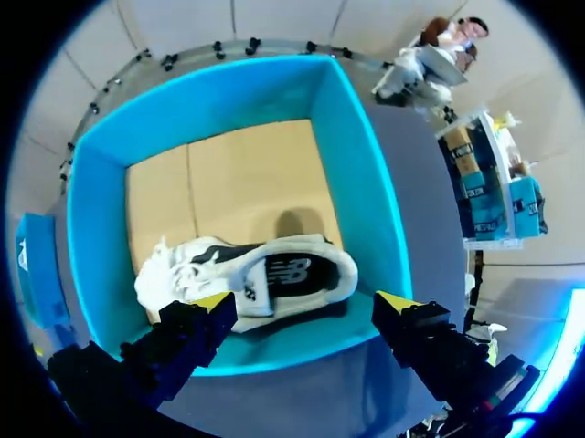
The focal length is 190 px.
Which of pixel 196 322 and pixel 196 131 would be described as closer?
pixel 196 322

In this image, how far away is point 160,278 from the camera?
0.17 meters

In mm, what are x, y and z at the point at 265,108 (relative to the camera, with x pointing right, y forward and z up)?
(-58, 237, 168)

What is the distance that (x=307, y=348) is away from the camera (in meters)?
0.14

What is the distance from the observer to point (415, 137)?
1.129ft

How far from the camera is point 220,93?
179mm

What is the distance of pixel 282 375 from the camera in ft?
0.83

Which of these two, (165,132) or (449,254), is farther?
(449,254)

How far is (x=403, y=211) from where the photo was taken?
319 millimetres

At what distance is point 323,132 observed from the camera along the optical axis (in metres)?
0.26

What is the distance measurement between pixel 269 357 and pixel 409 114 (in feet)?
1.67

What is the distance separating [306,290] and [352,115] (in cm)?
19.6

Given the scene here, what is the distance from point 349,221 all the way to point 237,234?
156mm

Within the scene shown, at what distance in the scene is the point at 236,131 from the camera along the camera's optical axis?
10.59 inches

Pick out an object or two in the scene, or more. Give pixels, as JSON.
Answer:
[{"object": "white shoe", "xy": [266, 278]}]

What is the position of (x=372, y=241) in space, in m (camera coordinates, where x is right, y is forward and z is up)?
(0.073, 0.201, -0.019)

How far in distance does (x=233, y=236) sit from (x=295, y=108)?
0.699 feet

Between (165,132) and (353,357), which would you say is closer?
(165,132)
